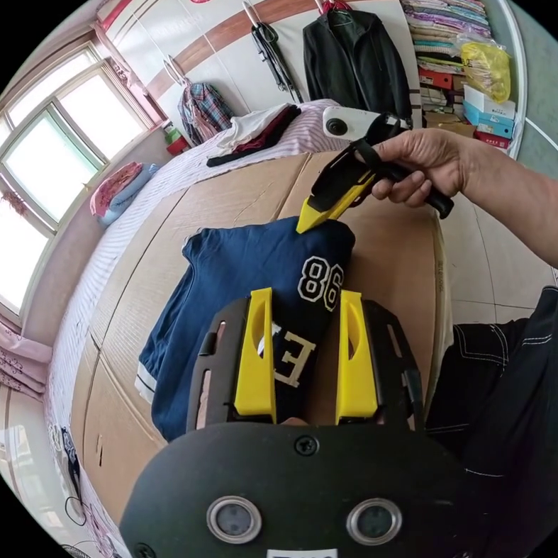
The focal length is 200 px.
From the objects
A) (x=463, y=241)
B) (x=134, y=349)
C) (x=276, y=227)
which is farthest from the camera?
(x=463, y=241)

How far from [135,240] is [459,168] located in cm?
100.1

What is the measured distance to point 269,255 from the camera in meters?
0.244

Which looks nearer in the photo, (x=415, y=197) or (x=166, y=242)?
(x=415, y=197)

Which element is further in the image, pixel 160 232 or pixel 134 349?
pixel 160 232

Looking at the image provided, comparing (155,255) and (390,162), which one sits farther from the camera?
(155,255)

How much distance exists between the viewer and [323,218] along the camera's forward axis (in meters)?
0.218

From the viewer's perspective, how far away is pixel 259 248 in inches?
10.27

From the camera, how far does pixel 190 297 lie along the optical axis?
0.898ft

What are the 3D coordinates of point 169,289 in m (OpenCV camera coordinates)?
(-0.242, 0.020, 0.408)

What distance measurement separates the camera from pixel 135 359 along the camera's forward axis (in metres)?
0.355

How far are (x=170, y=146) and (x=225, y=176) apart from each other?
94.82 inches

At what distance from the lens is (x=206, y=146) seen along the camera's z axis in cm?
113.0

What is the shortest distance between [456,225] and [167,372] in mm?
1513

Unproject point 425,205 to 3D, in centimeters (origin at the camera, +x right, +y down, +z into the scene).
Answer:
(21.8, -11.7, 23.9)

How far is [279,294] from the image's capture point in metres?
0.196

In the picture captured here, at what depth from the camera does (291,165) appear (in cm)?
45.2

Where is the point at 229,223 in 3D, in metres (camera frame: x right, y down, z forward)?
(-0.110, -0.121, 0.425)

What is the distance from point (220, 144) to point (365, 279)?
78.3 cm

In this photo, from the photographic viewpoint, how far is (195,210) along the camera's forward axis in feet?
1.820

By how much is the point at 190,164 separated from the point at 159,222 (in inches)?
23.74

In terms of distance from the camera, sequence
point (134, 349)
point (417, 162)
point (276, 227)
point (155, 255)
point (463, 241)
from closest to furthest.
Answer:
point (417, 162) < point (276, 227) < point (134, 349) < point (155, 255) < point (463, 241)
